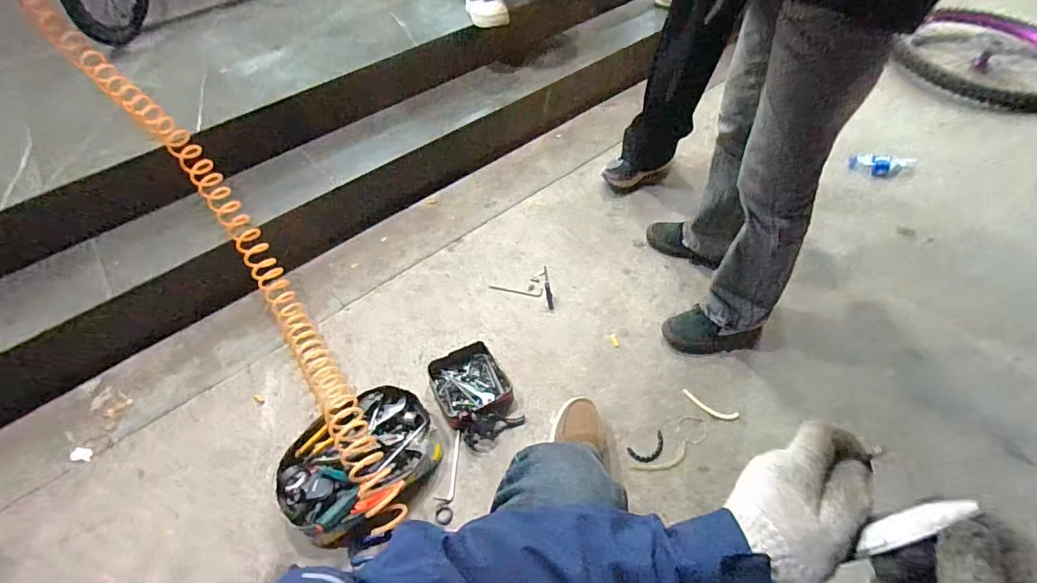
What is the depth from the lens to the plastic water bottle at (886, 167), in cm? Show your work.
Edge pixels: (847, 162), (913, 168)
True span parallel to the image plane ~ 20.7 cm
Span in the image = sqrt((913 - 847)**2 + (168 - 162)**2) = 66 px
Focal length ~ 480 px
Distance from the camera = focal length * true span / span in the image = 480 * 20.7 / 66 = 150.5 cm
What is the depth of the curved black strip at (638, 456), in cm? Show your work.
Edge pixels: (627, 454), (663, 435)
True span parallel to the image plane ~ 8.3 cm
Span in the image = sqrt((663 - 627)**2 + (454 - 435)**2) = 41 px
Distance from the camera = focal length * true span / span in the image = 480 * 8.3 / 41 = 97.2 cm
